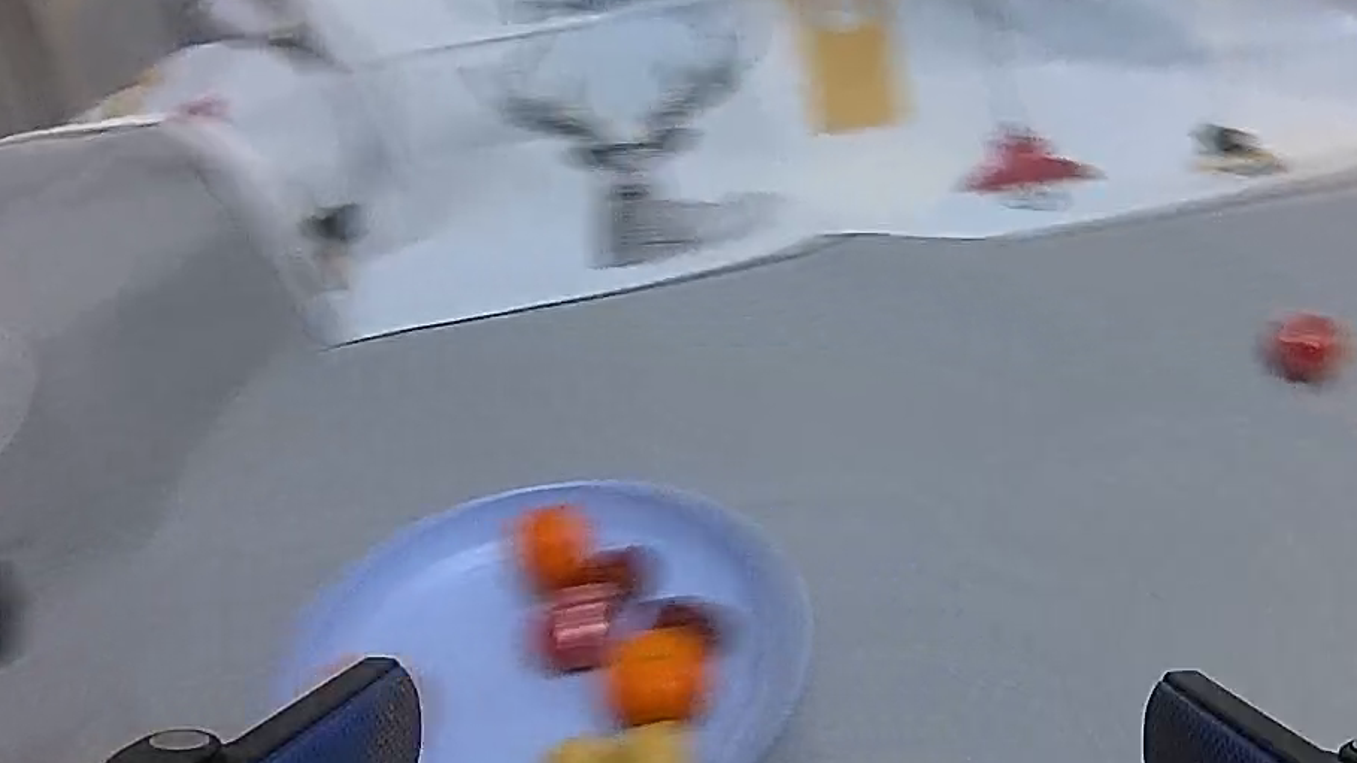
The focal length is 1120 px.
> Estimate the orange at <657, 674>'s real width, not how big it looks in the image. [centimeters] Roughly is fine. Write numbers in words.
three centimetres
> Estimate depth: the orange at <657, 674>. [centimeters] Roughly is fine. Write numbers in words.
thirty-six centimetres
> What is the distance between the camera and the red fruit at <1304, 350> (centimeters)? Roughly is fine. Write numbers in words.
forty-seven centimetres
